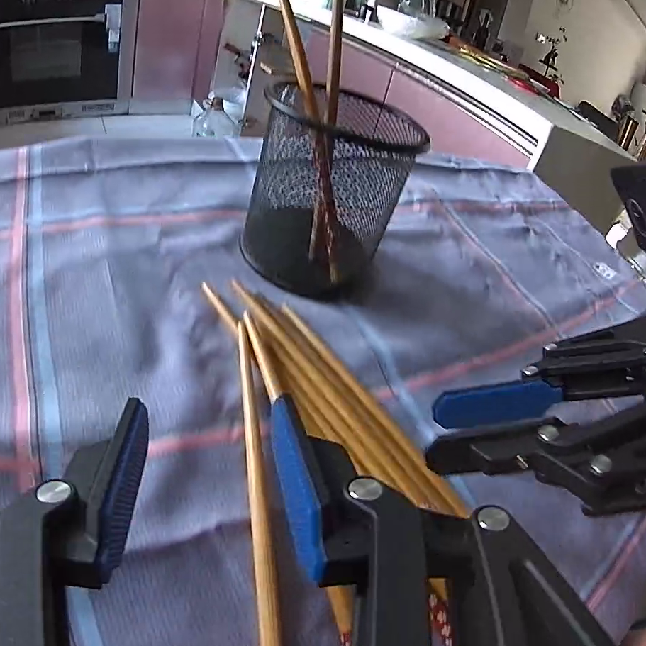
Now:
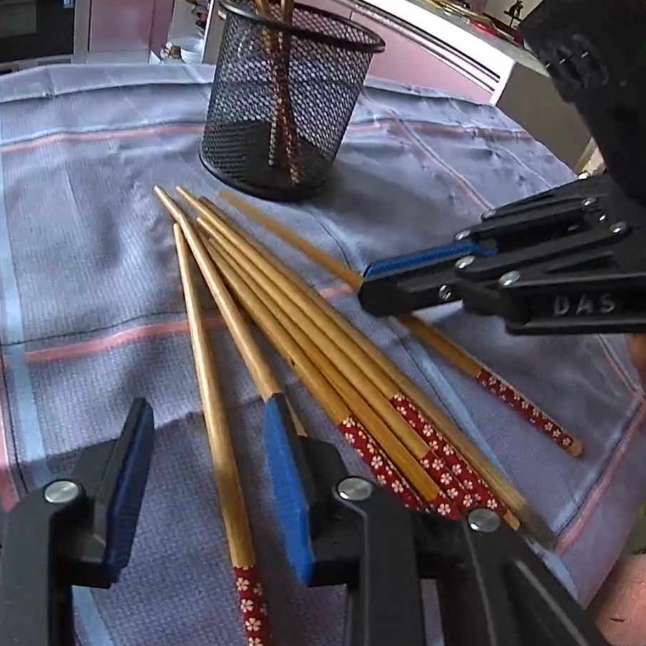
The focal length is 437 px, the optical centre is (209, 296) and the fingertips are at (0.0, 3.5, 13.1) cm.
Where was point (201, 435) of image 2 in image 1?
[229, 545]
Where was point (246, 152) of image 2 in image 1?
[286, 244]
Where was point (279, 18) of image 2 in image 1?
[324, 115]
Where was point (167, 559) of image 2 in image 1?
out of view
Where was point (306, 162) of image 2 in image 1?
[346, 258]
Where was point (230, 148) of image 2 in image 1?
[270, 239]
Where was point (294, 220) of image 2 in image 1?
[331, 324]
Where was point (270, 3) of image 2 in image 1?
[315, 89]
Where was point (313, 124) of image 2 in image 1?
[354, 217]
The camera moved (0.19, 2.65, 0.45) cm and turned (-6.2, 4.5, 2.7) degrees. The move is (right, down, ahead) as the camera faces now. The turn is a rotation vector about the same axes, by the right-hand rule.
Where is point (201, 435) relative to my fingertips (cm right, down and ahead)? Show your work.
Same point in image 1: (229, 545)
Lens distortion: too large to triangulate
Estimated depth ≈ 14.1 cm
Right of the camera = (x - centre x) × depth / focal length = (201 - 209) × 14.1 / 437 = -0.3 cm
Down from the camera = (y - centre y) × depth / focal length = (435 - 296) × 14.1 / 437 = 4.5 cm
From the fingertips = (right, down, depth) - fingertips = (-0.3, 4.5, 14.1) - (0.0, 3.5, 13.1) = (-0.3, 1.0, 1.0) cm
If I closed now, would that point be between the fingertips? maybe
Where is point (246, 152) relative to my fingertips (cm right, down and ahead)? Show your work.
Same point in image 1: (286, 244)
Lens distortion: too large to triangulate
Estimated depth ≈ 22.4 cm
Right of the camera ≈ 2.0 cm
Down from the camera ≈ -7.7 cm
From the fingertips = (right, down, depth) - fingertips = (2.0, -7.7, 22.4) - (0.0, 3.5, 13.1) = (2.0, -11.2, 9.3) cm
If I closed now, would that point be between the fingertips? no
